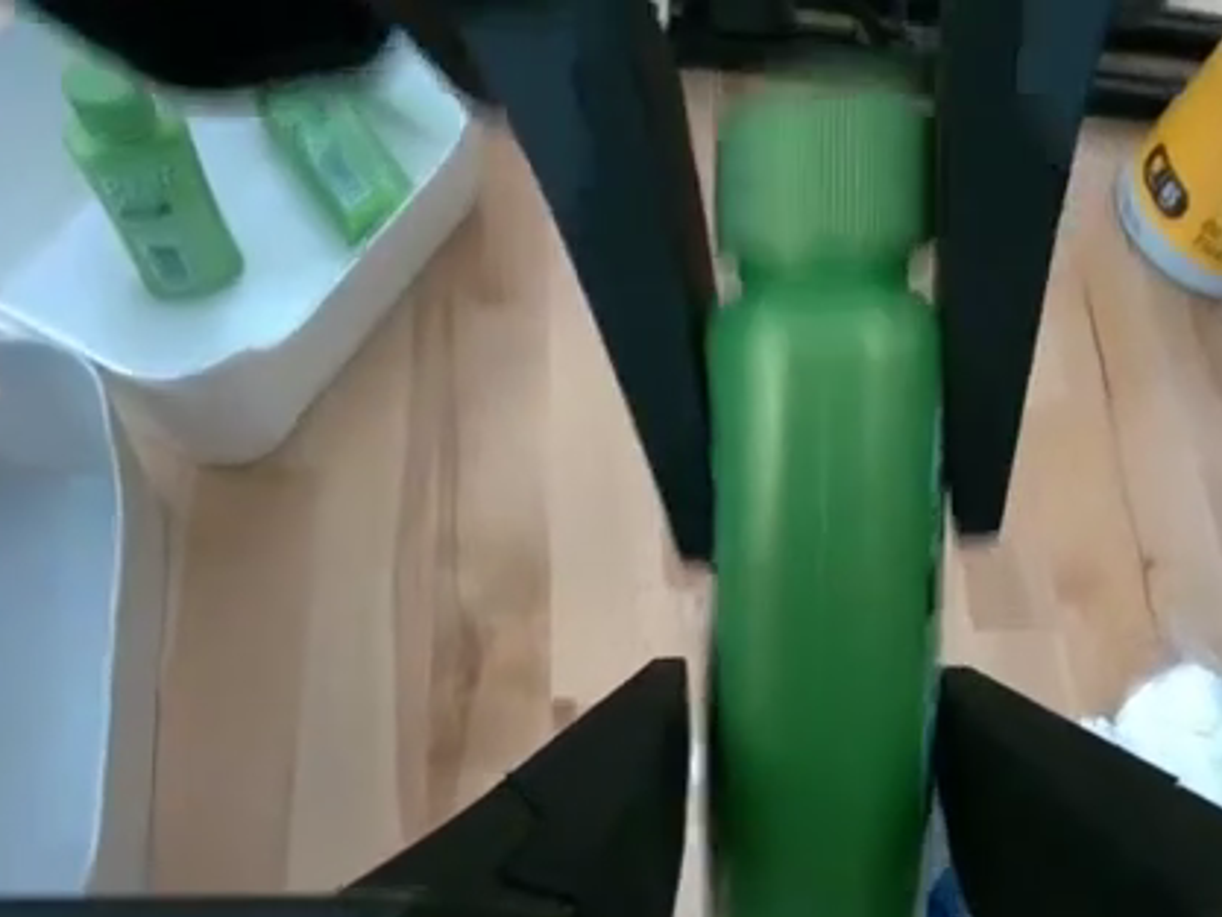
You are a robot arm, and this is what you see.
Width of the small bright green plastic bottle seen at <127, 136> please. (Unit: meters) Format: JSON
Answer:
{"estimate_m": 0.035}
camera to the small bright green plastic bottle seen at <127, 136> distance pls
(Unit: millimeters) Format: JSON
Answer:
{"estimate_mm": 302}
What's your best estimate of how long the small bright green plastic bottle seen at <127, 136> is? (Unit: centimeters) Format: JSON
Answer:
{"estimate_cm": 9.6}
